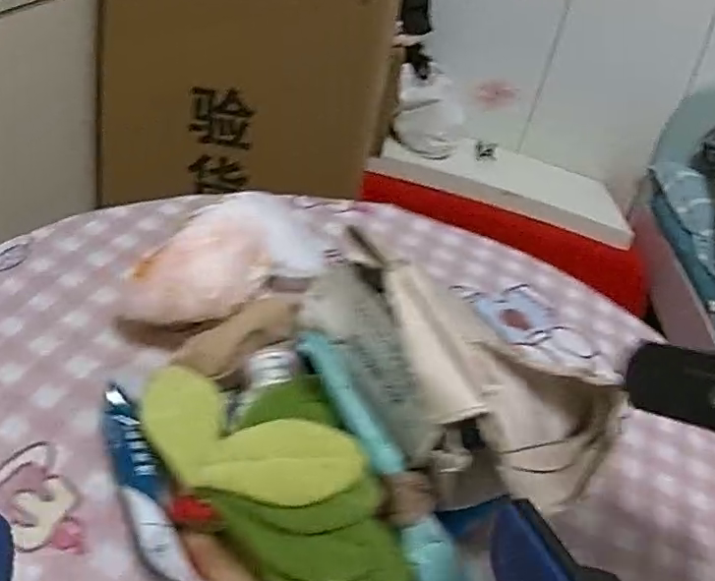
The surface at (644, 169) and the surface at (55, 383) differ in depth, and the closer of them is the surface at (55, 383).
The Euclidean distance from the surface at (644, 169) to the surface at (310, 548) measures 167 centimeters.
The surface at (446, 302) appears at a camera distance of 24 centimeters.
When the surface at (310, 548) and the surface at (701, 162) are compared by camera distance, the farther is the surface at (701, 162).
Measured from the camera, the surface at (424, 443) is 21 centimeters away.
The camera's distance to the surface at (654, 20) comes out to 134 centimeters.
The segment joining the surface at (424, 443) and the surface at (55, 383) has a length of 16 centimeters.
